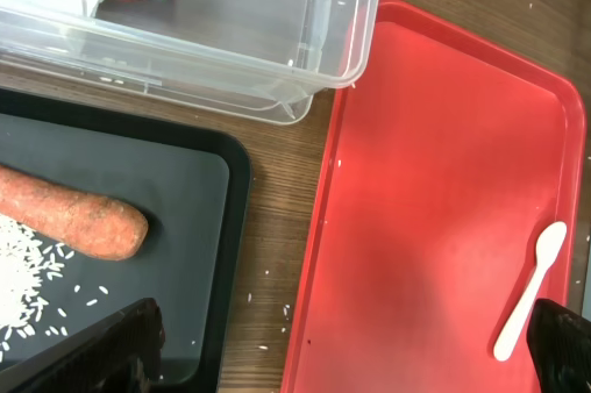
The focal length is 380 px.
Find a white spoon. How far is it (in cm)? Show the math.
Position in the image: (531, 288)
Edge pixels: (497, 360), (559, 221)
Size in pixels = sqrt((559 - 497)^2 + (360 - 221)^2) = 152 px
True size ≈ 16.1 cm
Distance = focal length * true size / size in pixels = 380 * 16.1 / 152 = 40.3 cm
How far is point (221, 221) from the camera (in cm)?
27.9
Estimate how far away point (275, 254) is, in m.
0.296
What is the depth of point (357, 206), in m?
0.323
